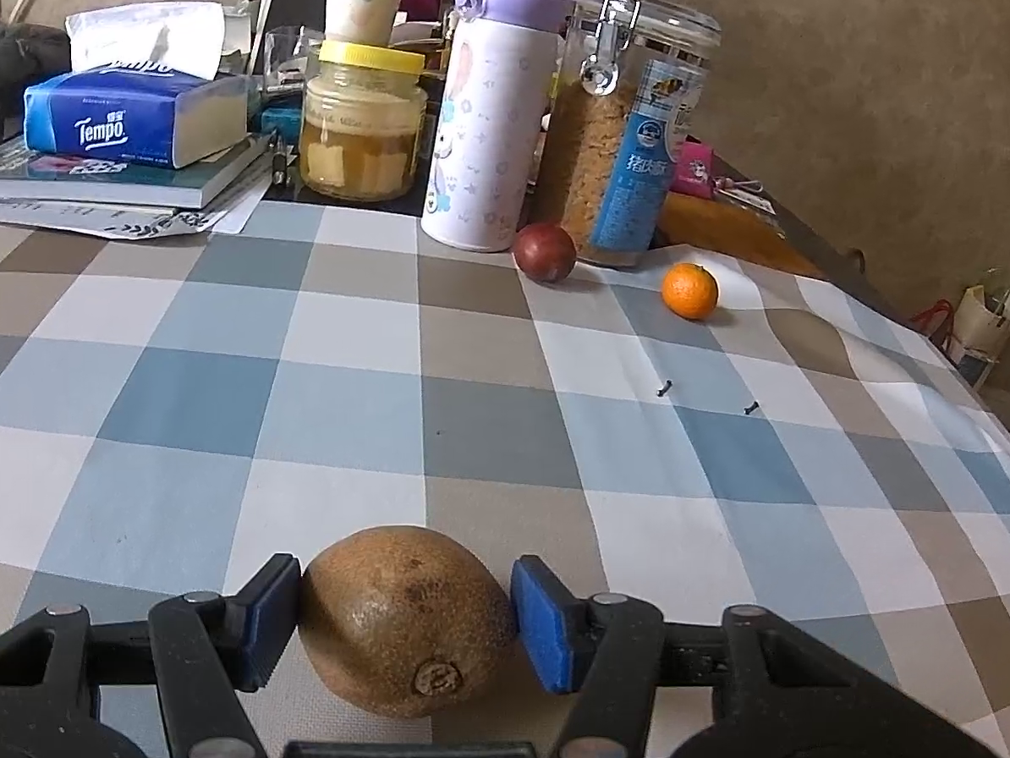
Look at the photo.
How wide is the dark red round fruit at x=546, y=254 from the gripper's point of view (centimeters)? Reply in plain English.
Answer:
Roughly 4.0 cm.
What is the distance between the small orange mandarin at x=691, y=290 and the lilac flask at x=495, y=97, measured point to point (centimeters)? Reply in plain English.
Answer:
I get 16.7 cm.
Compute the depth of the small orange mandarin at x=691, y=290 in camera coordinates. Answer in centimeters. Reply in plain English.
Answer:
36.0 cm.
